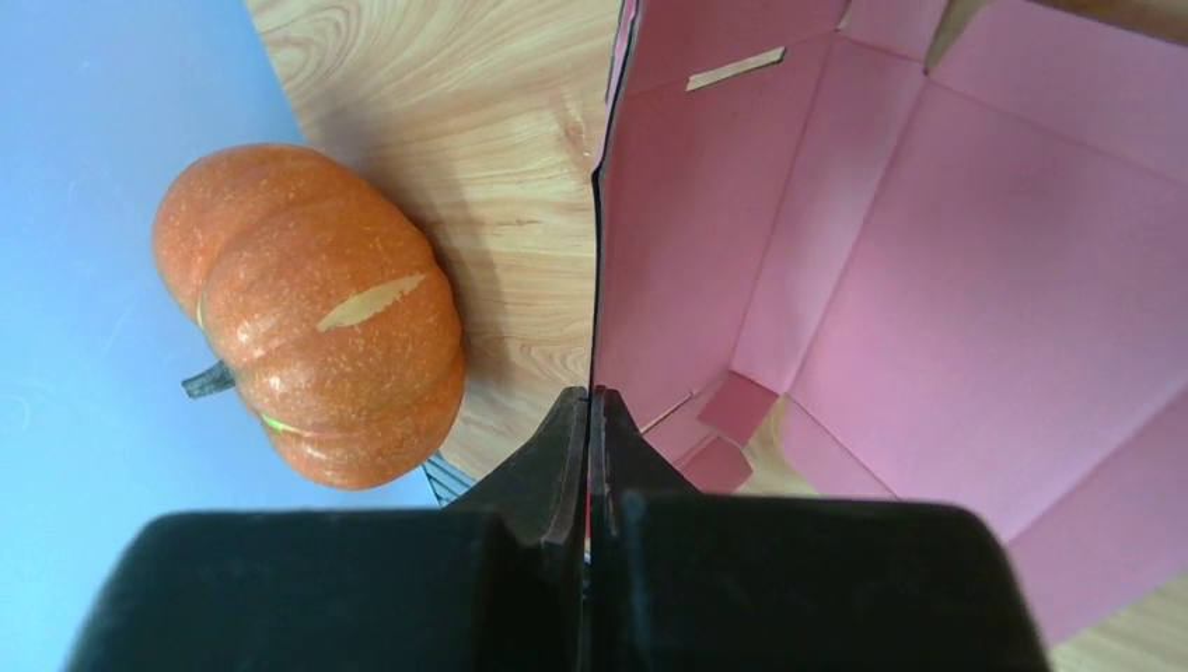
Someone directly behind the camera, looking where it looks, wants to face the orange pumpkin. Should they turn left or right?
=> left
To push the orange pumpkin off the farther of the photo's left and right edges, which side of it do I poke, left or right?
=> left
